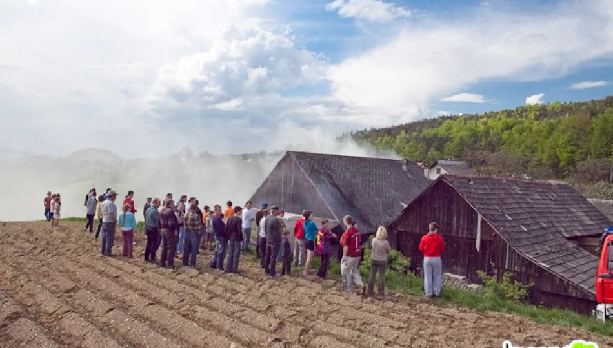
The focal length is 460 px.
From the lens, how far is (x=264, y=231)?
13.1 m

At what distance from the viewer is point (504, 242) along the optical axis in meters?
13.9

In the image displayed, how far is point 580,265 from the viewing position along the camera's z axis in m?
14.0

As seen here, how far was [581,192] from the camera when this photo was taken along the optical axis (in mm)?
51438

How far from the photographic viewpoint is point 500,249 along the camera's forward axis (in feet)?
45.9

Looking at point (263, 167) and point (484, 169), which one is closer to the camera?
point (263, 167)

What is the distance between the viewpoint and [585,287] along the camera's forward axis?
12195 mm

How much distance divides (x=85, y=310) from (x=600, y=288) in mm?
10317

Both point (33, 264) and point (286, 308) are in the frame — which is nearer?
point (286, 308)

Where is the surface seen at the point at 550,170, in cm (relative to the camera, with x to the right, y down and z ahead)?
(4182, -61, 7838)

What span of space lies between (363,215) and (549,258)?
382 inches

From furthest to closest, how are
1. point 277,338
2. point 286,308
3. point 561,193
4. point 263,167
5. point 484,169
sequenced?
point 484,169
point 263,167
point 561,193
point 286,308
point 277,338

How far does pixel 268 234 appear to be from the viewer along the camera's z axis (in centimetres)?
1207

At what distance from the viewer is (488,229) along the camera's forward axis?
14391 millimetres

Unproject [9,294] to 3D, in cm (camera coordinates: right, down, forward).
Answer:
(-651, 265, 1003)

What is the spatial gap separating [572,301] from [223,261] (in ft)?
31.7

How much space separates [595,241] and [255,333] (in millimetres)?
14910

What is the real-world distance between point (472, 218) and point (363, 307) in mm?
7054

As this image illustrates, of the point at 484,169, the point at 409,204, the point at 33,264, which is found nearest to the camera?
the point at 33,264

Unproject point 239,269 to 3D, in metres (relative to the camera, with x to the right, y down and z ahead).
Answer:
(-1.93, 2.75, 13.23)

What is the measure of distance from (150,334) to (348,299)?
429 cm

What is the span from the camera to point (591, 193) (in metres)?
50.9

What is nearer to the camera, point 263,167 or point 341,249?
point 341,249
